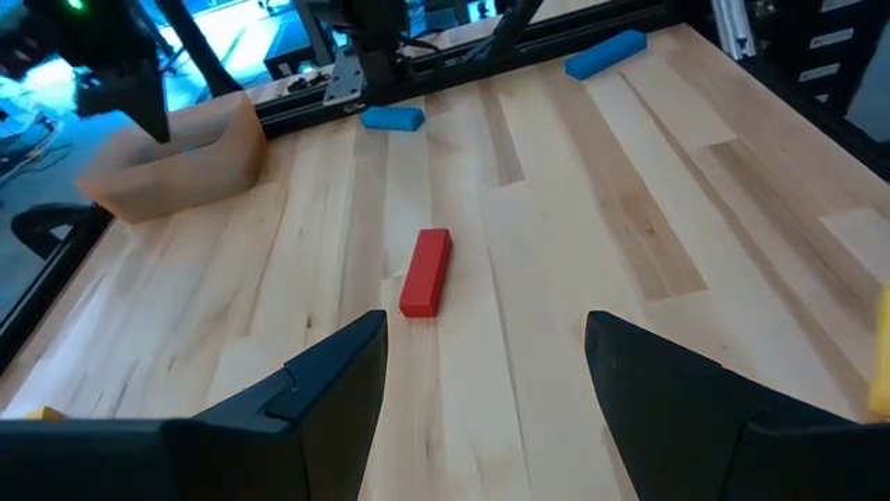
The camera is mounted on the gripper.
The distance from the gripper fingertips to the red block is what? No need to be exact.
219mm
